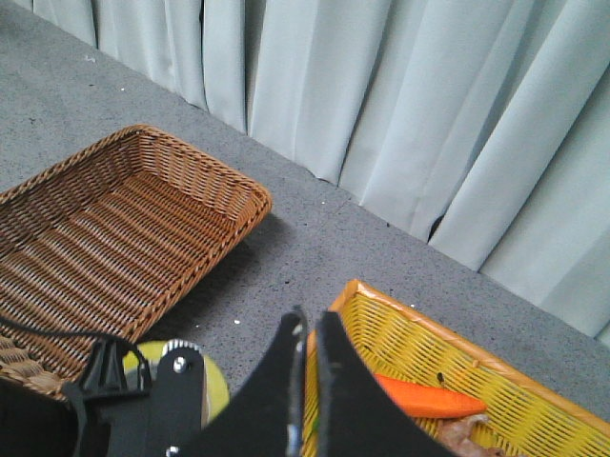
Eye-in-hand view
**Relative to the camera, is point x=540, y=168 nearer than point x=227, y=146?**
Yes

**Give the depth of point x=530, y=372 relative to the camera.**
548 mm

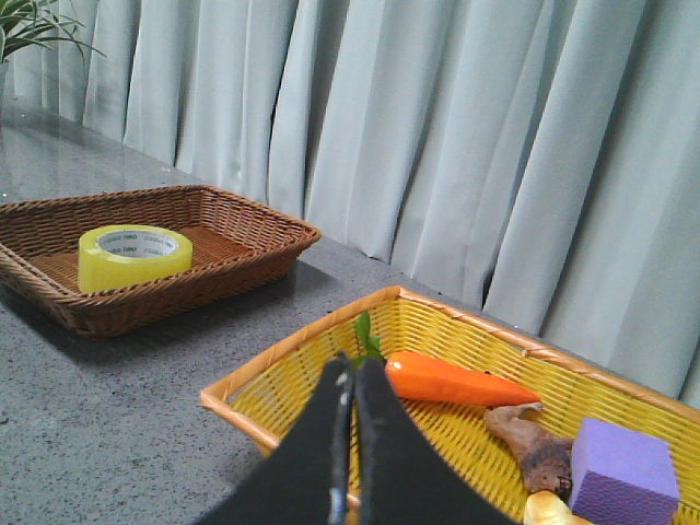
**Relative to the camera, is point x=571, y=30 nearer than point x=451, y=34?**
Yes

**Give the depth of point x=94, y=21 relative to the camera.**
1184 mm

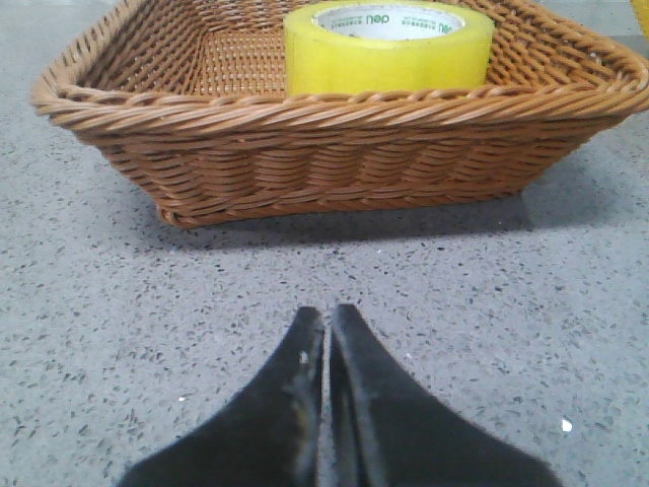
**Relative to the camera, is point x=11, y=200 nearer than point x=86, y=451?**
No

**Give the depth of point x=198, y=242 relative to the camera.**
218 mm

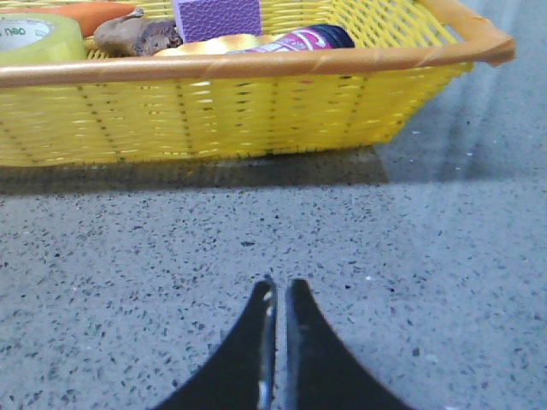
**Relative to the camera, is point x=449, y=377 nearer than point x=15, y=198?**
Yes

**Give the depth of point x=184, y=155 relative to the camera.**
247 mm

